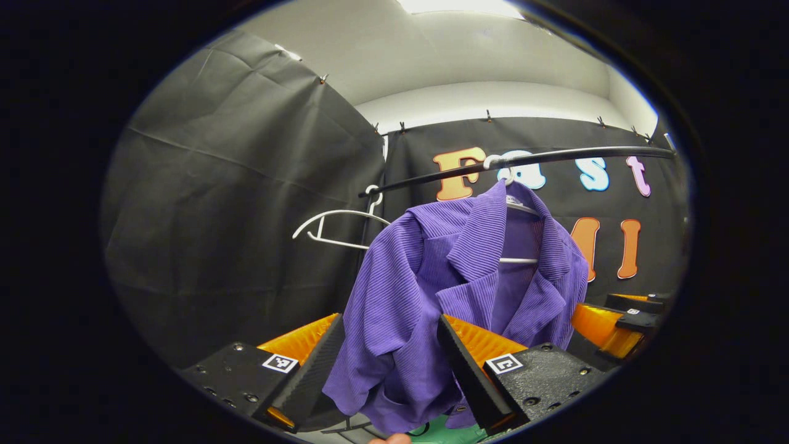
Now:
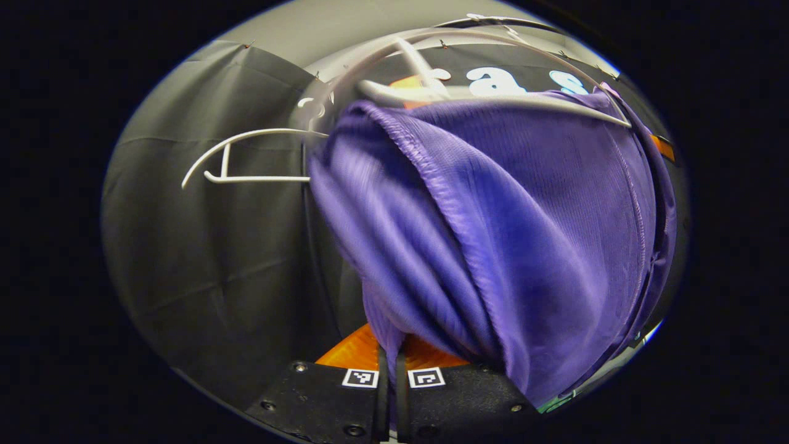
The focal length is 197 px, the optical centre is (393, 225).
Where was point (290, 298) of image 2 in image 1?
[319, 310]
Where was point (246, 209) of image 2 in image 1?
[308, 244]
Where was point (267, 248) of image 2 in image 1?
[315, 273]
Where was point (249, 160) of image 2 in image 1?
[318, 206]
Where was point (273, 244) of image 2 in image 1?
[320, 271]
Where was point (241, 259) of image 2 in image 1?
[296, 277]
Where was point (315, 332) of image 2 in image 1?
hidden
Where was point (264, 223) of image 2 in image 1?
[318, 256]
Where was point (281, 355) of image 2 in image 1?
hidden
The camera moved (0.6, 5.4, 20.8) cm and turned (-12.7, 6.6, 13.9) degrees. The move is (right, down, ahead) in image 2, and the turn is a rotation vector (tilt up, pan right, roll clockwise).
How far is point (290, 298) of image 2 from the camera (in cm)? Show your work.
In image 1: (319, 310)
Lens distortion: too large to triangulate
Depth by eye ~ 42.0 cm
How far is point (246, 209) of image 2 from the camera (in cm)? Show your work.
In image 1: (308, 244)
Lens distortion: too large to triangulate
Depth by eye ~ 36.0 cm
